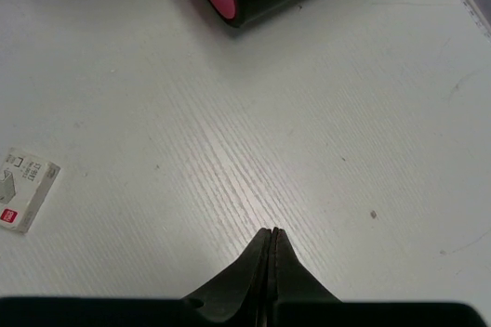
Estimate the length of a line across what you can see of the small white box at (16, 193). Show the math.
Physical size ≈ 5.3 cm
Edges: (1, 225), (35, 157)
Size in pixels = √((35 − 1)² + (225 − 157)²) = 76 px
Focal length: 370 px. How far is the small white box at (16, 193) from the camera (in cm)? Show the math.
Depth = focal length × physical size ÷ size in pixels = 370 × 5.3 ÷ 76 = 25.8 cm
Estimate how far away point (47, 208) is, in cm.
27.4
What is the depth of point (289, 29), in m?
0.339
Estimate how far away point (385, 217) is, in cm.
32.4
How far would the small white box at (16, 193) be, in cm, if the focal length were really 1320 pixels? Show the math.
Depth = focal length × physical size ÷ size in pixels = 1320 × 5.3 ÷ 76 = 92.1 cm
